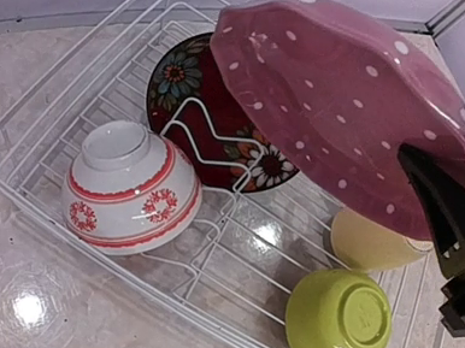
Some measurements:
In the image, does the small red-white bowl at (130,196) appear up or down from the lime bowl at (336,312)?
Up
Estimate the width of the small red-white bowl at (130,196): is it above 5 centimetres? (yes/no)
Yes
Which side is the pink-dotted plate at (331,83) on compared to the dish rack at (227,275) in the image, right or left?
Right
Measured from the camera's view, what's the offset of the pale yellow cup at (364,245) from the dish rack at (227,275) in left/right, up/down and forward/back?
Right: 13.5 centimetres, then up: 2.8 centimetres, then back: 0.0 centimetres
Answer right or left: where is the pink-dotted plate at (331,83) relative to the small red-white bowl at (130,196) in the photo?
Right
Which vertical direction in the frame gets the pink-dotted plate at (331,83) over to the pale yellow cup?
Down
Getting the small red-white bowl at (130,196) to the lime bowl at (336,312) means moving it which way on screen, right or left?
Right
